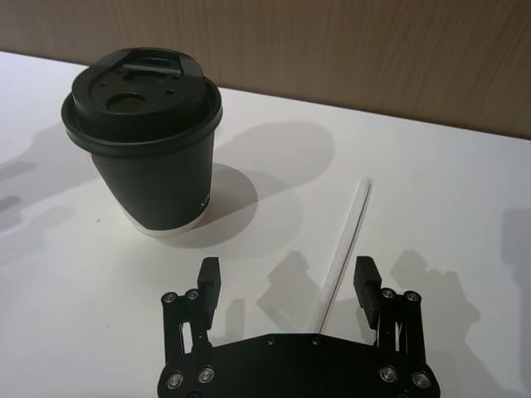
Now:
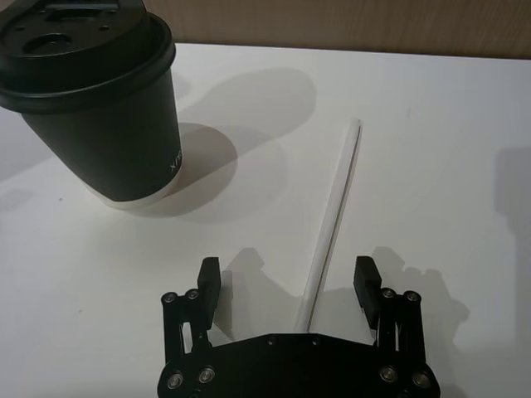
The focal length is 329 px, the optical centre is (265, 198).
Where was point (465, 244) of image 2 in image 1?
[456, 305]
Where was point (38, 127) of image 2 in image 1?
[103, 164]
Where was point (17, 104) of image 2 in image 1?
[89, 146]
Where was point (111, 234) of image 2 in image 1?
[141, 258]
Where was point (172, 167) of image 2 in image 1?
[202, 204]
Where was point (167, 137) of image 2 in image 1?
[203, 180]
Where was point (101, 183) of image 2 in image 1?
[141, 213]
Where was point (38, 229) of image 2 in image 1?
[77, 245]
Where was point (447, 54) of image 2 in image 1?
[455, 125]
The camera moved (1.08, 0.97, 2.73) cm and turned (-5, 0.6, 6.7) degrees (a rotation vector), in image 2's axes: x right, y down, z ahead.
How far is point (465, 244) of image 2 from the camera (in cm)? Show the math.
Match in image 1: (456, 305)
Lens distortion: small
With the camera's turn undone = (456, 305) rotated by (5, -0.6, -6.7) degrees = (457, 252)
Shift in x = 457 - 465 = -8 px, too small to triangulate
Depth: about 19.5 cm
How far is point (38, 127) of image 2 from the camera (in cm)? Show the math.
Match in image 1: (103, 164)
Lens distortion: small
With the camera's turn undone = (103, 164) rotated by (5, -0.6, -6.7) degrees = (92, 154)
Shift in x = 92 - 38 = 54 px
Pixels from centre = 92 - 265 = -173 px
Depth = (focal length * move right - pixels from centre * move ahead) / shift = (329 * 1.08 - (-173) * 2.73) / 54 = (355.32 - (-472.29)) / 54 = 827.61 / 54 = 15.3 cm
